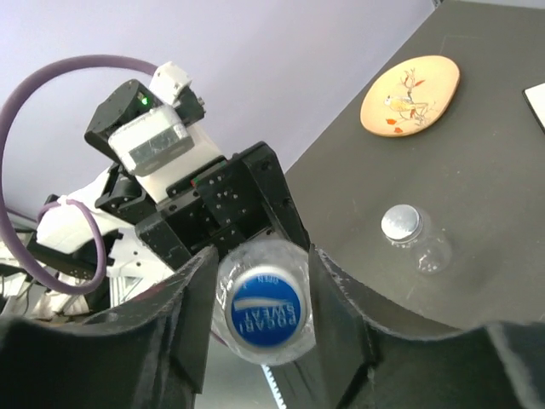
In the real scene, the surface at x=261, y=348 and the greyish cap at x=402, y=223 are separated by 14.6 in, point to point.
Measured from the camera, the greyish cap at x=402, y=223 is 17.7 in away.
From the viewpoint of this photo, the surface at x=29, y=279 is 25.0 in away.
